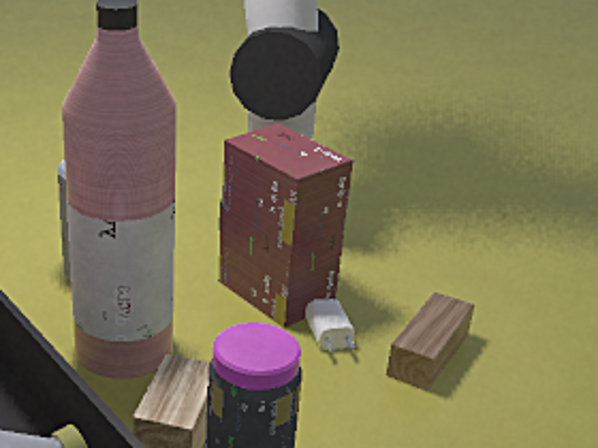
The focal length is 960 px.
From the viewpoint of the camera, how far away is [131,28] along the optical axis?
2.255 ft

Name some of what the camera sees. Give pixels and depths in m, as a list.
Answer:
- block [174,412]: 0.701 m
- charger [329,325]: 0.857 m
- box [282,220]: 0.843 m

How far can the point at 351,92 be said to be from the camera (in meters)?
1.406

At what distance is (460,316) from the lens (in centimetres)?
86.6

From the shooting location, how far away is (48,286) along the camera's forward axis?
91.3cm

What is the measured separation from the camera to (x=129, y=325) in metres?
0.774

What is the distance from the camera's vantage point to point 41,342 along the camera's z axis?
0.713m

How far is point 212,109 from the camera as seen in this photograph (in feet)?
4.345

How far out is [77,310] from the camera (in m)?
0.785
